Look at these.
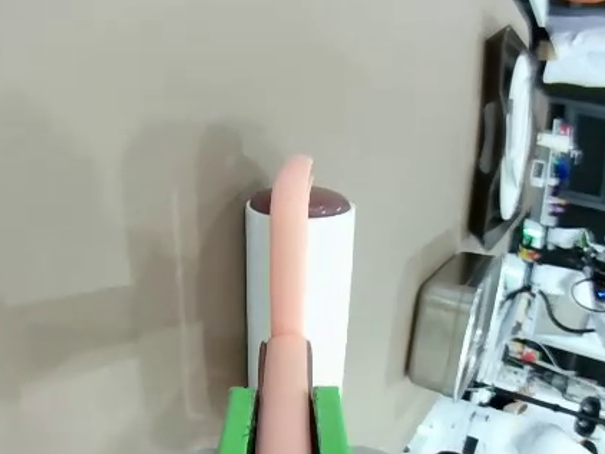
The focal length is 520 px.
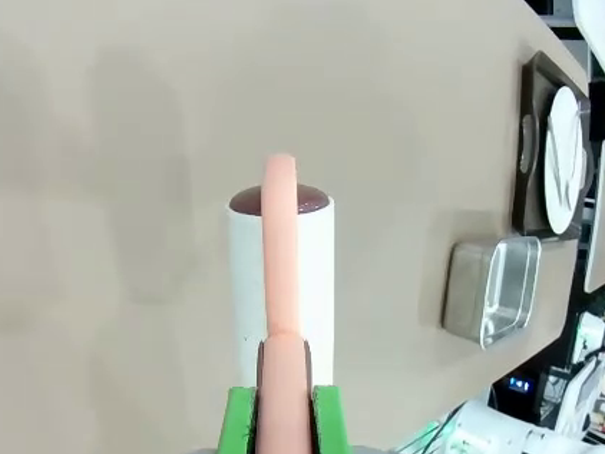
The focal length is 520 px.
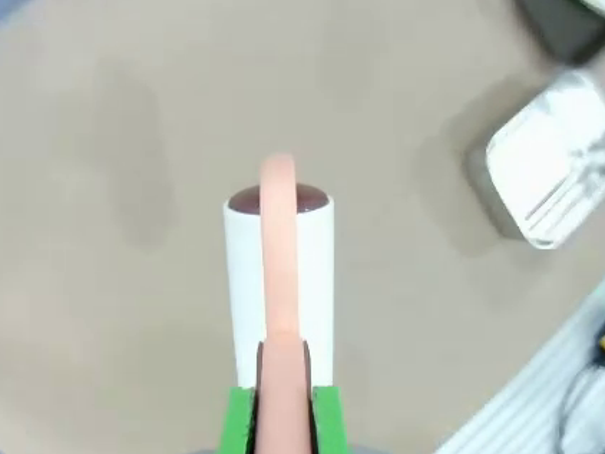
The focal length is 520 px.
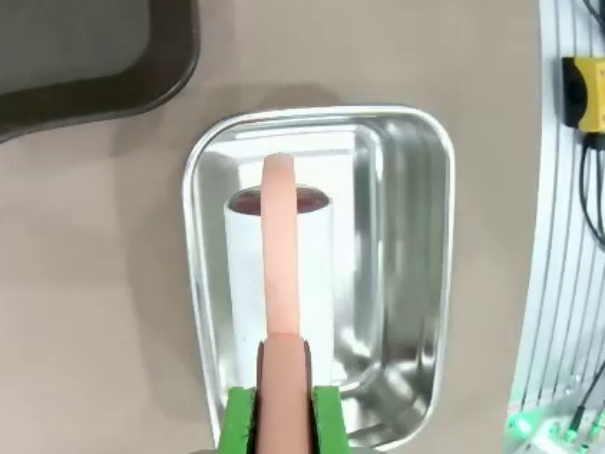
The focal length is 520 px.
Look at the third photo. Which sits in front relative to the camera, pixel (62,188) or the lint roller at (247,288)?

The lint roller at (247,288)

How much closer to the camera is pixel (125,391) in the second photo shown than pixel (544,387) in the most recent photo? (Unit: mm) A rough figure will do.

330 mm

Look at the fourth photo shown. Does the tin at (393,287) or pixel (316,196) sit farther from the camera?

The tin at (393,287)

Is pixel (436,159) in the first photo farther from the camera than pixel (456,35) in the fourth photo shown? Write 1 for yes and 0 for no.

1

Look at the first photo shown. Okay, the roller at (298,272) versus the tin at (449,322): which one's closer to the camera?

The roller

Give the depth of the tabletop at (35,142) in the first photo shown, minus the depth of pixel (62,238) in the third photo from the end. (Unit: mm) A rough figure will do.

-124 mm

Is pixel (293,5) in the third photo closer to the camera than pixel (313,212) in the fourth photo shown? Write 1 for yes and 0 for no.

0

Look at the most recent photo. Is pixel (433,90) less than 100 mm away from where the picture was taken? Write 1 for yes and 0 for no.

0

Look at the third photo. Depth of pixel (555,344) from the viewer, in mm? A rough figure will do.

731 mm

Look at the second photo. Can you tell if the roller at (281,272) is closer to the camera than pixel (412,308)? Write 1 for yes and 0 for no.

1

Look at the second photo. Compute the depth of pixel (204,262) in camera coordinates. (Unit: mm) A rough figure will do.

326 mm

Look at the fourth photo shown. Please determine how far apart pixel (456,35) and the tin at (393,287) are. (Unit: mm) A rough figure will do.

156 mm

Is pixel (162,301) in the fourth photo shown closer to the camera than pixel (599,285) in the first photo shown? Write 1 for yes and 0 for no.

1

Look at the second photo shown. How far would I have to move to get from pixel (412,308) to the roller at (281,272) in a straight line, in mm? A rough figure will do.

392 mm

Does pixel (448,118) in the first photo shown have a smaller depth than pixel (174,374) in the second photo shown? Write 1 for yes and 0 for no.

0

